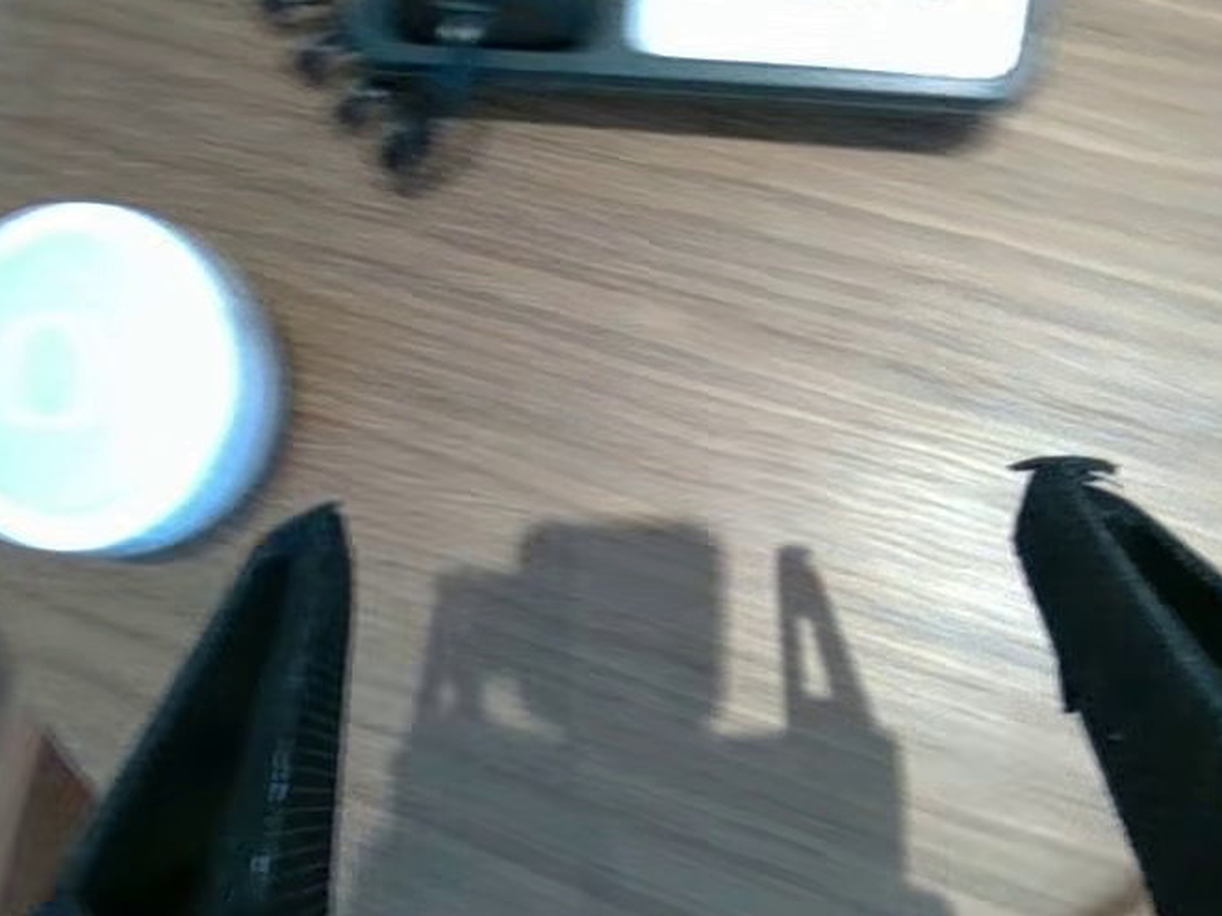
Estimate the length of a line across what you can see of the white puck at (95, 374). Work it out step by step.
True span: about 8.2 cm
Edge pixels: (84, 554), (107, 203)
Span in pixels = sqrt((107 - 84)^2 + (554 - 203)^2) = 352 px
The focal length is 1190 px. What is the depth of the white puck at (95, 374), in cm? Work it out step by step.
Depth = focal length * true span / span in pixels = 1190 * 8.2 / 352 = 27.7 cm
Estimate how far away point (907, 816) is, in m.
0.283
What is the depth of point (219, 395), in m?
0.281
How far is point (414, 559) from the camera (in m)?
0.313
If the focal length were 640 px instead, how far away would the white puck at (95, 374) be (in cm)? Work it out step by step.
Depth = focal length * true span / span in pixels = 640 * 8.2 / 352 = 14.9 cm
